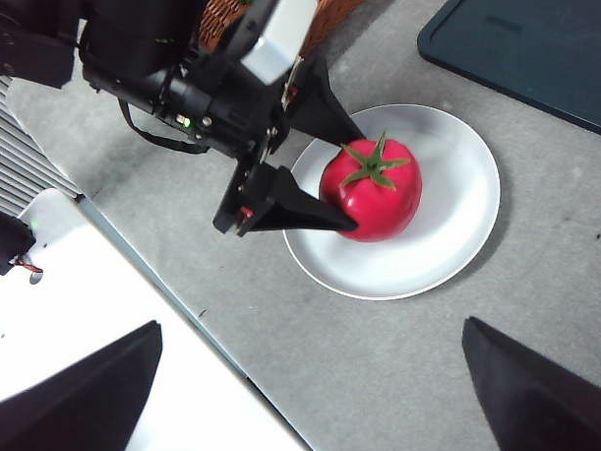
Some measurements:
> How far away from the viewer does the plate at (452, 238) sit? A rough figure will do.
Approximately 35 cm
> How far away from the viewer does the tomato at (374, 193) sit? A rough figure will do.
Approximately 32 cm
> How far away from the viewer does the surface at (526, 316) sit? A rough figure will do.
Approximately 31 cm
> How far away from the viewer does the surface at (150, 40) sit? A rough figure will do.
Approximately 24 cm
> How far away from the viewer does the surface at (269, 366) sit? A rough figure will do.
Approximately 37 cm
